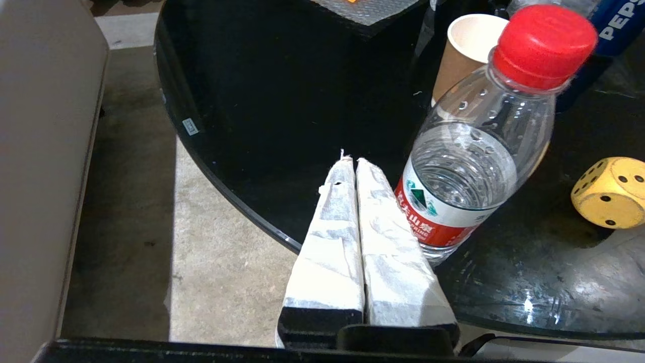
1. Depth ordering question: point <528, 50> in front of the yellow die @ <610, 192> relative to the camera? Return a boolean.
true
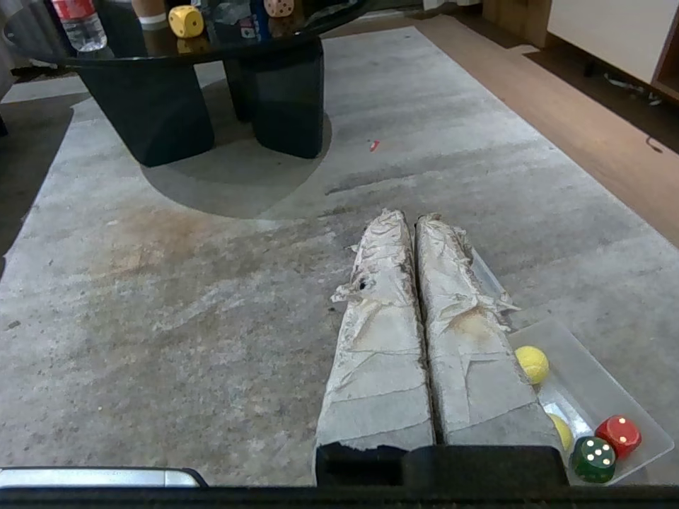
2. Depth ordering question: point <7, 428> in front of the green die @ <593, 457> relative to the camera? Return a boolean.
false
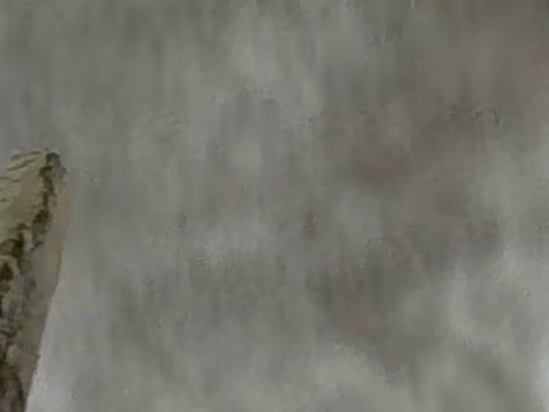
3. Depth ordering question: point <122, 240> in front of point <481, 34> relative to the camera? Return a boolean.
false
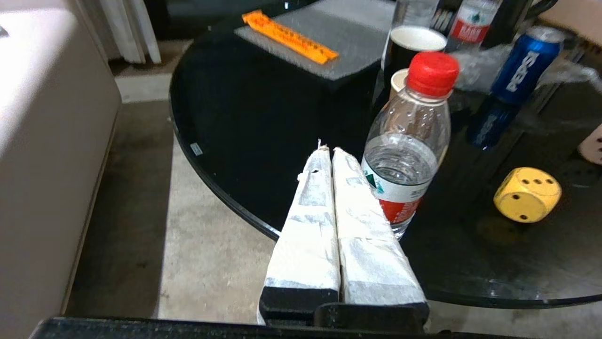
4. Depth ordering question: point <449, 255> in front of point <26, 50> relative to the camera? Return a boolean.
true
